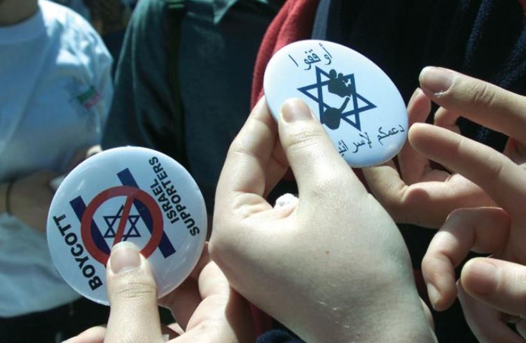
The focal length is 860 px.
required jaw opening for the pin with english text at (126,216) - 6 centimeters.
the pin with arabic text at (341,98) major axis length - 6 centimeters.
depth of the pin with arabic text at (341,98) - 31 centimeters.
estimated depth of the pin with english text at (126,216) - 31 centimeters.
